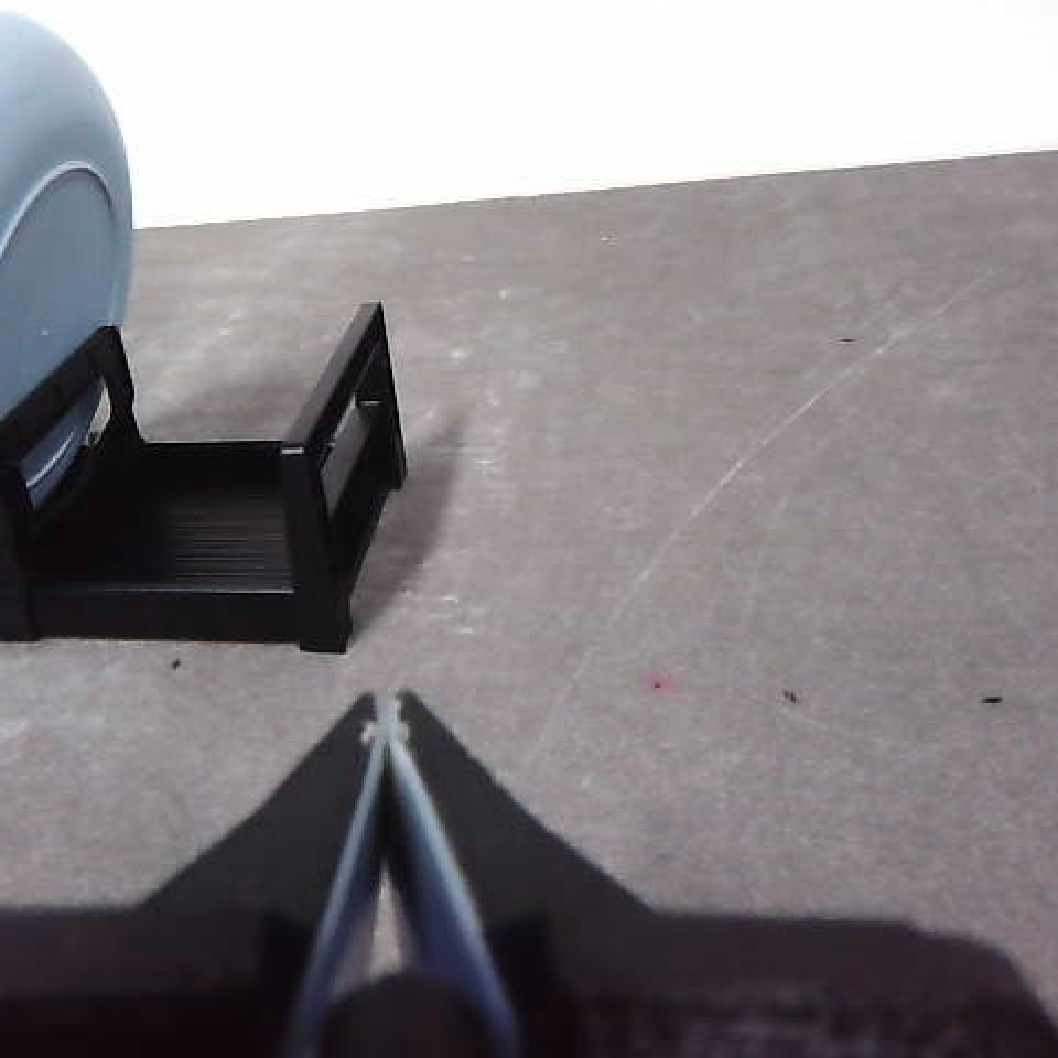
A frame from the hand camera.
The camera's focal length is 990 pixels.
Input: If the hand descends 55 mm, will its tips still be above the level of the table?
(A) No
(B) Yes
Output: B
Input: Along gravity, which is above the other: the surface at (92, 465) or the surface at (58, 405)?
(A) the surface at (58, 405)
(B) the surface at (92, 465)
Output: A
